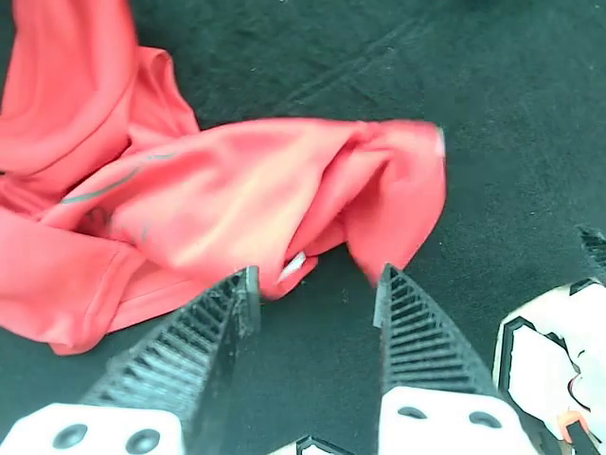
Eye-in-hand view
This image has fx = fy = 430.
Would you say the spot at 588,129 lies more than 6 inches from where the camera is? (Y/N) -> Y.
If I drew a straight line from the spot at 90,416 to the spot at 204,379, how long would it be (inches)? Reply in plain English. -> Straight line: 0.8 inches.
What's the z-distance of the spot at 204,379 from the camera (inches)? Reply in plain English. -> 3.4 inches from the camera.
Tell me how far into the scene the spot at 26,167 sits, measured from the camera. In inches, please. Reply in plain English. -> Depth: 10.3 inches.
Can you tell how far the spot at 592,151 is from the camera (inches)? Reply in plain English. -> The camera is 11.0 inches from the spot at 592,151.
Estimate depth: the spot at 322,26. In inches, please. Reply in plain English. -> The depth is 10.6 inches.
